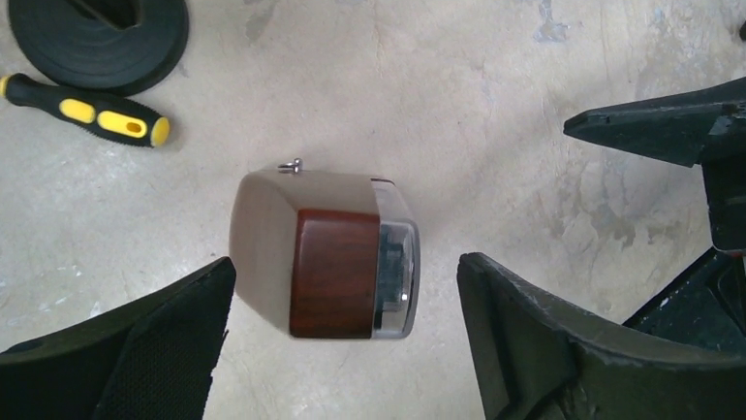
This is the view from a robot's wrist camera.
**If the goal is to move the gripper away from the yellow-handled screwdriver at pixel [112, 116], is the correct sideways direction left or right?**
right

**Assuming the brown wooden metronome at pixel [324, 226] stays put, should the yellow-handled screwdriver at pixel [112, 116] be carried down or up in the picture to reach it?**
down

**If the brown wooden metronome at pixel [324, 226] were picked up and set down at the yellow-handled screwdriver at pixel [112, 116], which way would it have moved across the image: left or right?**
left

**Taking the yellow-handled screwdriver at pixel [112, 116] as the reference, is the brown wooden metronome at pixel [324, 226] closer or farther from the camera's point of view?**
closer

